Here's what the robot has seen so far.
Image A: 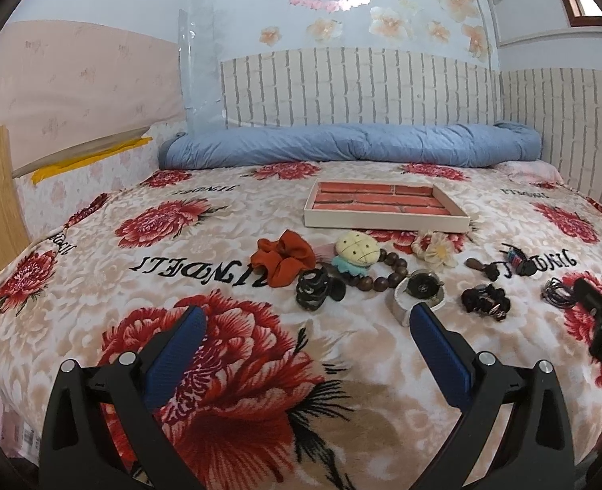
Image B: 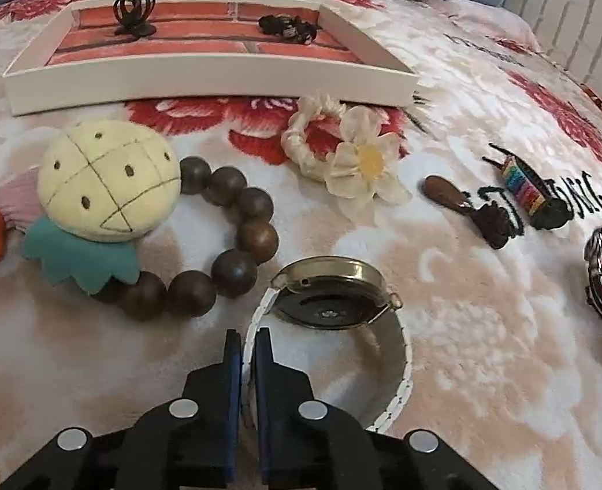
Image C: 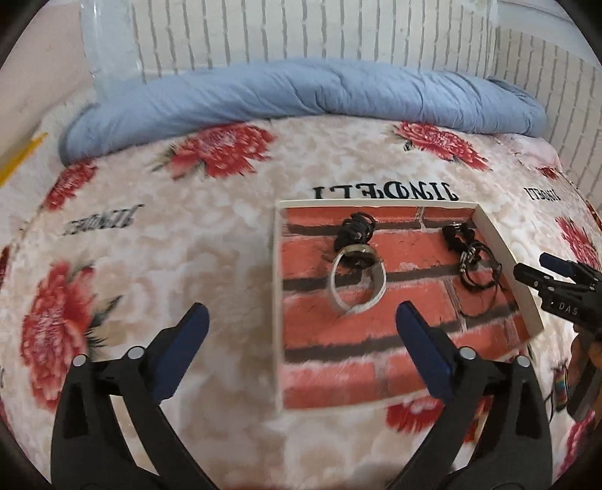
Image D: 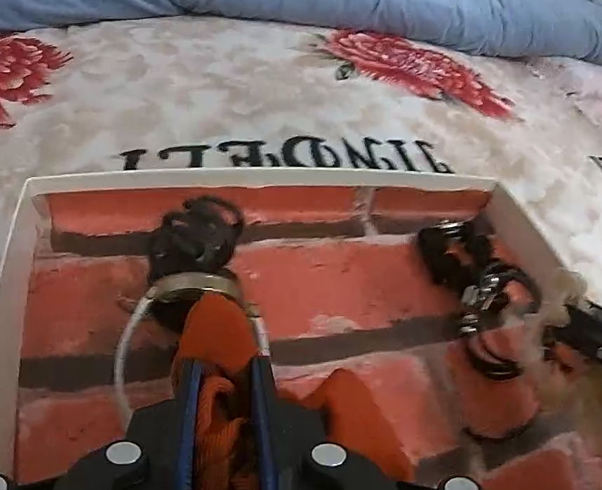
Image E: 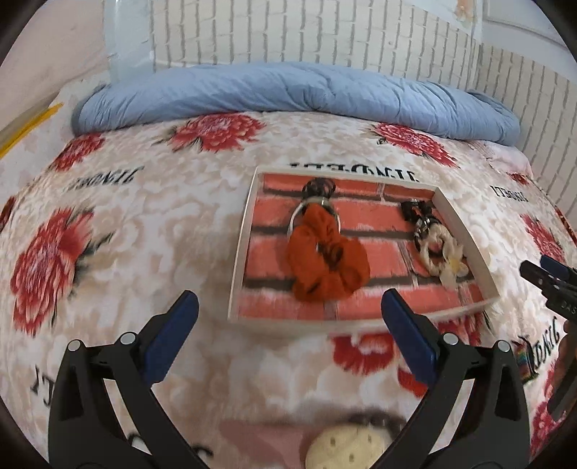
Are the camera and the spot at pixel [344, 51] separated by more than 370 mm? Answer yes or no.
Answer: Yes
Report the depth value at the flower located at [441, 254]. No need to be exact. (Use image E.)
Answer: About 249 mm from the camera.
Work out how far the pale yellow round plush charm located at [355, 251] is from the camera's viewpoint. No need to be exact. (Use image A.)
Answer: It's 318 mm away.
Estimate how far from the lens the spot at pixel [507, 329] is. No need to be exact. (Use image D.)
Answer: Depth: 249 mm.
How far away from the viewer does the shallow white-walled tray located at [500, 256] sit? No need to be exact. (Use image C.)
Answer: It's roughly 256 mm from the lens.
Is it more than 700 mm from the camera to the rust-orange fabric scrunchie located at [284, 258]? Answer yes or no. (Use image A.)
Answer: No
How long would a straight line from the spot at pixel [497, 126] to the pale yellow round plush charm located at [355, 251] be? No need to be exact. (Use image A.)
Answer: I get 1422 mm.
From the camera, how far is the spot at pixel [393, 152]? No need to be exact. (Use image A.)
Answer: 953 mm.
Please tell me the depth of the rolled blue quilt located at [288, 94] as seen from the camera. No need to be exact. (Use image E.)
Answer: I'd say 592 mm.
